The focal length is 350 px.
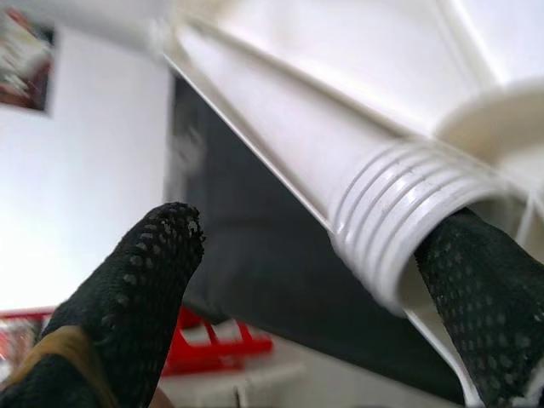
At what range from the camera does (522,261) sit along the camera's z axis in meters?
0.063

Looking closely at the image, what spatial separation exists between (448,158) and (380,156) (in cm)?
1.6

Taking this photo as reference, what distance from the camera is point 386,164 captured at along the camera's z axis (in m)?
0.089

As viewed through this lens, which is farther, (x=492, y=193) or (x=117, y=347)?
(x=492, y=193)

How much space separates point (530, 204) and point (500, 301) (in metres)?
0.044

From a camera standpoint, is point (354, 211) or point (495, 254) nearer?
point (495, 254)

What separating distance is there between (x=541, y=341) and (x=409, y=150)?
5.1 cm

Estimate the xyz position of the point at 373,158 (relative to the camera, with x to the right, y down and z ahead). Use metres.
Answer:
(0.028, -0.013, 0.092)

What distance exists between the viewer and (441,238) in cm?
7.7

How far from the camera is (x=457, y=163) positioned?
8.4cm

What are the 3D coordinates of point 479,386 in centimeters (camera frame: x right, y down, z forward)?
(4.1, 3.6, 6.7)

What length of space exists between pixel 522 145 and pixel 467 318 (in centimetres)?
5.6

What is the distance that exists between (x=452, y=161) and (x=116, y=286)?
0.267ft

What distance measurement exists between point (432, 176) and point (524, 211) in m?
0.032

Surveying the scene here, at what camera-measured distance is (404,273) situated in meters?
0.088

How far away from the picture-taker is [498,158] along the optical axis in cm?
9.7

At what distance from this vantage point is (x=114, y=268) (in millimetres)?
66

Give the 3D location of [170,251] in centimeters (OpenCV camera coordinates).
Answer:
(-2.3, 1.1, 7.8)

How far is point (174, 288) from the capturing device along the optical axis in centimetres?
7.6

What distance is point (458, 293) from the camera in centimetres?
7.1

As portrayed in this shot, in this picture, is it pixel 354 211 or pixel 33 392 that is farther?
pixel 354 211
